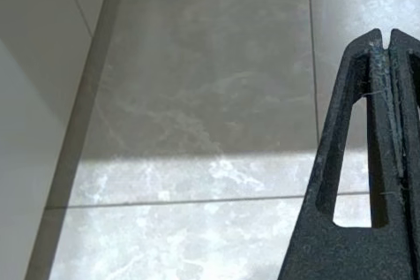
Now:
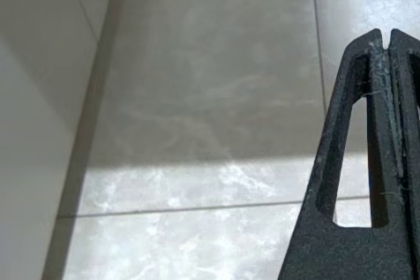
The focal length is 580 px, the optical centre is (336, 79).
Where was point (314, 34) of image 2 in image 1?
[308, 31]
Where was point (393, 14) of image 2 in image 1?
[387, 13]
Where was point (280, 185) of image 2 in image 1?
[269, 180]
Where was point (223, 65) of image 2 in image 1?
[217, 62]
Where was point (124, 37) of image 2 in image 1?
[121, 32]
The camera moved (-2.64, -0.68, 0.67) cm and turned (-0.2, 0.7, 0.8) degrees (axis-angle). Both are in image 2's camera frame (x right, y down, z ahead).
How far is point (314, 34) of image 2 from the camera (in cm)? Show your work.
Same point in image 1: (308, 31)
Lens distortion: small
Without the rotation = (308, 31) rotated by (0.2, -0.7, -0.8) degrees = (300, 29)
Parallax in x = 300 − 314 = -14 px
Pixels from centre = 300 − 336 = -36 px
Depth = (focal length × move right − pixels from centre × move ahead) ÷ parallax = (580 × (-2.64) − (-36) × 0.67) ÷ (-14) = (-1531.2 − (-24.12)) ÷ (-14) = -1507.08 ÷ (-14) = 107.6 cm
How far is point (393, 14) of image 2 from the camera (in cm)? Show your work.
Same point in image 1: (387, 13)
Lens distortion: small
Without the rotation = (387, 13) rotated by (0.2, -0.7, -0.8) degrees = (379, 10)
Parallax in x = 379 − 393 = -14 px
Pixels from centre = 379 − 336 = 43 px
Depth = (focal length × move right − pixels from centre × move ahead) ÷ parallax = (580 × (-2.64) − 43 × 0.67) ÷ (-14) = (-1531.2 − 28.81) ÷ (-14) = -1560.01 ÷ (-14) = 111.4 cm
